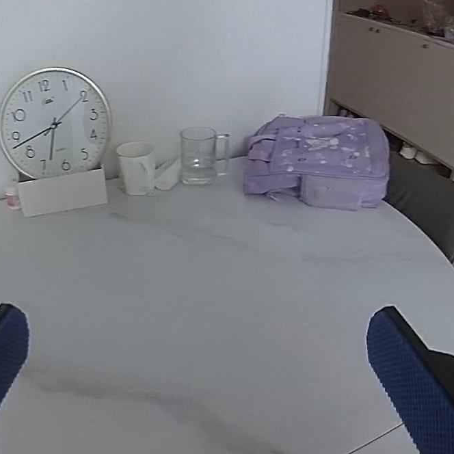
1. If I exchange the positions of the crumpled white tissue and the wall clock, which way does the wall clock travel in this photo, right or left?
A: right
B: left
A
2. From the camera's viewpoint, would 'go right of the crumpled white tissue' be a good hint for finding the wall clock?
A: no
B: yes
A
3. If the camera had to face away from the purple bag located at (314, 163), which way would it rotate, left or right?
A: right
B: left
B
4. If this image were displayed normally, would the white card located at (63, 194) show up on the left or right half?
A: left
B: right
A
